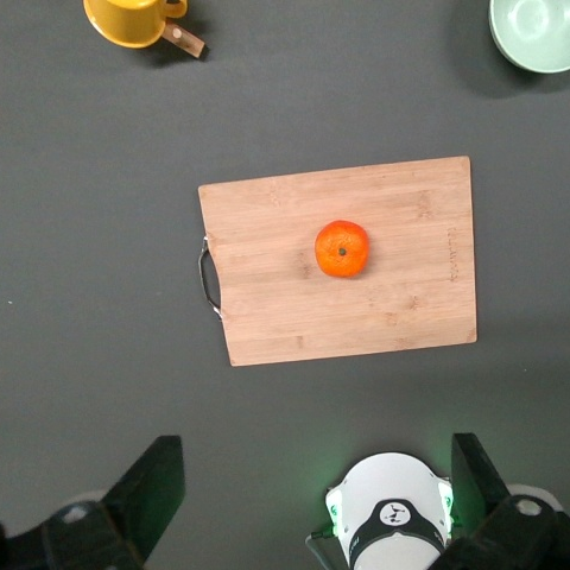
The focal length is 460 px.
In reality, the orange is 6.1 centimeters wide.
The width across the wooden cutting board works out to 32.3 centimeters.
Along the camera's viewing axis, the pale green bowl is 51.5 centimeters out.
